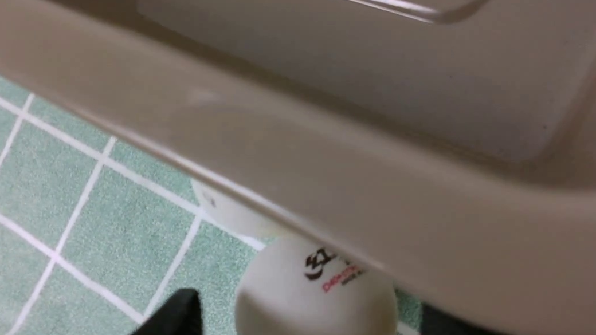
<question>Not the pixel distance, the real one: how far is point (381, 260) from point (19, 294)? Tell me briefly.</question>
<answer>I get 178 mm.</answer>
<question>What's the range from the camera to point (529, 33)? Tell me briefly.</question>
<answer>Around 141 mm.</answer>
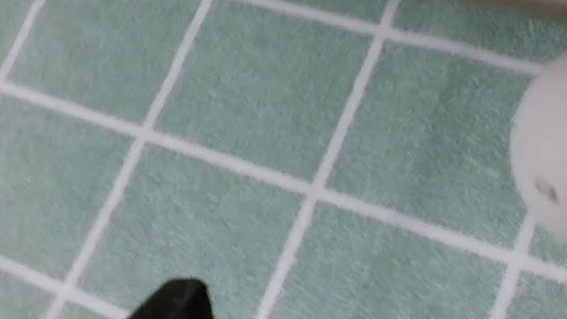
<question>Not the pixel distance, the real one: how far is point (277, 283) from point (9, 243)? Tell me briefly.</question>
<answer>I get 71 mm.</answer>
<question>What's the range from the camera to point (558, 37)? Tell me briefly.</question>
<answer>Around 193 mm.</answer>
